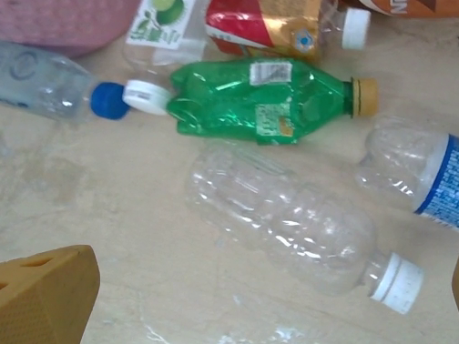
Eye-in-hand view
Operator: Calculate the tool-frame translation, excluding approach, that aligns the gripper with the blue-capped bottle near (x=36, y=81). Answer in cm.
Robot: Move 20.6 centimeters to the left and 2.4 centimeters down.
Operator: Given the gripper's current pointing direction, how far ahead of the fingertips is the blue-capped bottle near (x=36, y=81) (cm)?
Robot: About 22.1 centimeters, forward only.
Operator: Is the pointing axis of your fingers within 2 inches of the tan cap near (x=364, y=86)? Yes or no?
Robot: no
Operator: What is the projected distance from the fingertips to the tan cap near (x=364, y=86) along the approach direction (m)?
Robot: Approximately 0.182 meters.
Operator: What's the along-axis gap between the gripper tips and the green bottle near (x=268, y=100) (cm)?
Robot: Roughly 19.1 centimeters ahead of the tips.
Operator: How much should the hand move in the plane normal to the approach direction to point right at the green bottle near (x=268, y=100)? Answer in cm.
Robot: The sideways and vertical offset from the gripper's axis to the green bottle near (x=268, y=100) is 0.7 centimeters to the left and 2.9 centimeters down.
